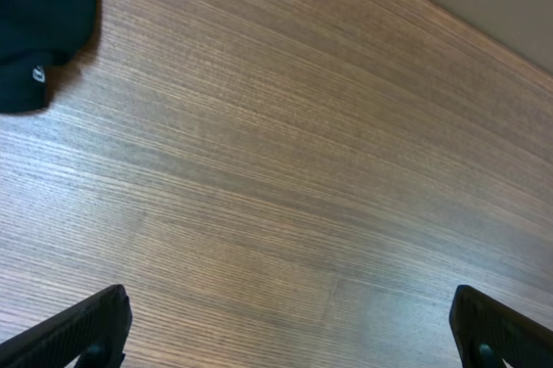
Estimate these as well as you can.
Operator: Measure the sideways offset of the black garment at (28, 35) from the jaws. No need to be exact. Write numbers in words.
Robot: seventeen centimetres to the left
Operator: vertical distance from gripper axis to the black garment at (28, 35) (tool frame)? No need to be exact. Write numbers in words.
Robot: seven centimetres up
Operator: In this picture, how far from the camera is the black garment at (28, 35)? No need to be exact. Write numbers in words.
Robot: twenty-one centimetres
